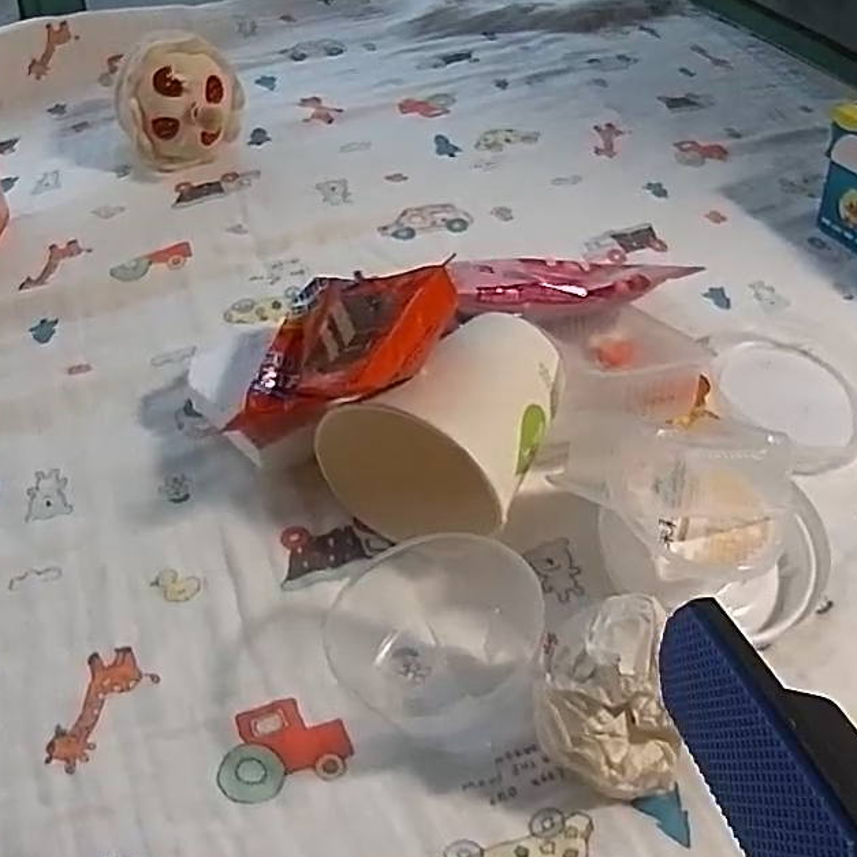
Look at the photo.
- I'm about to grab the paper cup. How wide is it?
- about 0.058 metres
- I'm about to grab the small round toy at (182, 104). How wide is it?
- about 0.077 metres
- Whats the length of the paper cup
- about 0.095 metres
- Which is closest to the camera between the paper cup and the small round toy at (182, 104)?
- the paper cup
